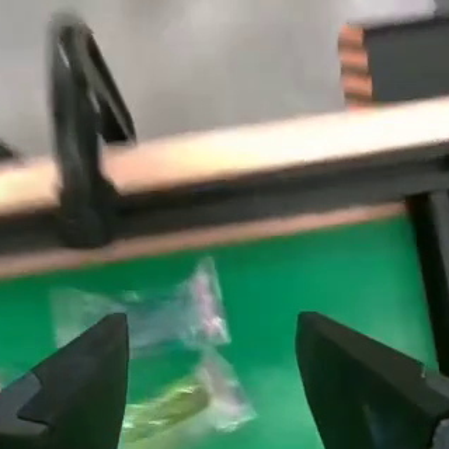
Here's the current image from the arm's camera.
Input: What planar move lines the claw up with the black bracket at (90, 112), no forward motion? [inches]
Output: 1.8 inches to the left and 1.8 inches up, roughly.
Input: how far do the fingers have to go forward to get to the black bracket at (90, 112)
[inches]
Output: About 3.6 inches, forward only.
